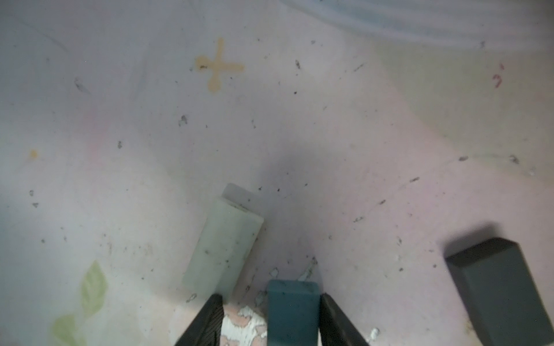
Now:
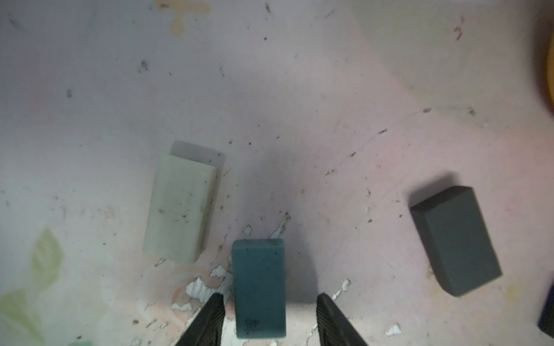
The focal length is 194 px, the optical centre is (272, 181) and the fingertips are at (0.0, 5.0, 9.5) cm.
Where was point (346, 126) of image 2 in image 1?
[375, 174]
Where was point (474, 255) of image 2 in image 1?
[522, 317]
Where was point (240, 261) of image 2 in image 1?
[276, 304]
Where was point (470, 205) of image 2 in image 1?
[516, 262]
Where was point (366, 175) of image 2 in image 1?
[396, 223]
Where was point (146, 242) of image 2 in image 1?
[186, 280]
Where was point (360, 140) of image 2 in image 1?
[390, 188]
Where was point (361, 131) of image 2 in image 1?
[392, 179]
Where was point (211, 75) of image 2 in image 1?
[243, 127]
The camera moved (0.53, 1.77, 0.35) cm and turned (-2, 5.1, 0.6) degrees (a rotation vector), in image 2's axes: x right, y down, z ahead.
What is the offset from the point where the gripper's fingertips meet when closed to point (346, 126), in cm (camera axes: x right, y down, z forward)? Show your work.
Same point in image 1: (375, 174)
Lens distortion: small, but non-square pixels can throw off triangulation
Depth by eye ≈ 9.3 cm
Right of the camera = (x − centre x) × depth ÷ focal length = (346 − 272) × 9.3 ÷ 194 = 3.5 cm
Down from the camera = (y − centre y) × depth ÷ focal length = (126 − 181) × 9.3 ÷ 194 = -2.6 cm
From the fingertips = (right, down, depth) − fingertips = (3.5, -2.6, 9.3) − (0.0, 5.0, 9.5) = (3.5, -7.6, -0.2) cm
Between the fingers? no
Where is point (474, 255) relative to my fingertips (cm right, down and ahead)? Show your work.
Same point in image 1: (522, 317)
Lens distortion: small, but non-square pixels can throw off triangulation
Depth by eye ≈ 9.2 cm
Right of the camera ≈ 9.7 cm
Down from the camera ≈ 3.3 cm
From the fingertips = (right, down, depth) − fingertips = (9.7, 3.3, 9.2) − (0.0, 5.0, 9.5) = (9.7, -1.7, -0.3) cm
Between the fingers? no
